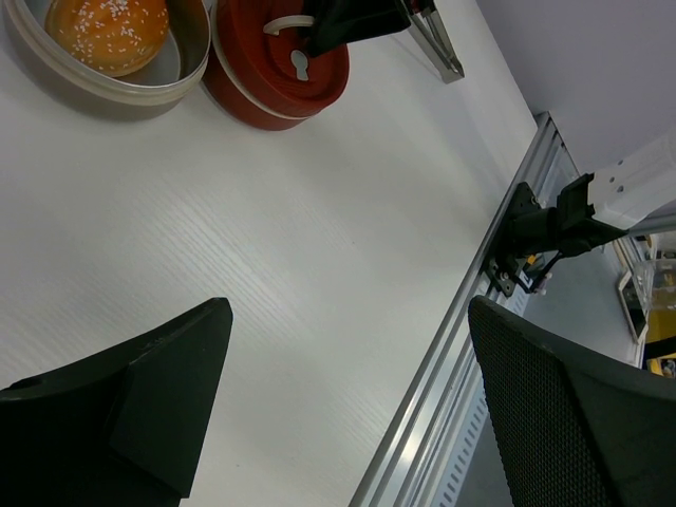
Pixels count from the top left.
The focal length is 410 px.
Query: Say which is nearer to the lens: pixel x=254, y=331 or pixel x=199, y=361.
Result: Pixel x=199, y=361
Query: Could you check which is nearer to the camera, pixel x=494, y=41 or pixel x=439, y=219?
Result: Pixel x=439, y=219
Query: How much distance separates the camera from pixel x=426, y=200, in mm? A rough figure will do.
Result: 503 mm
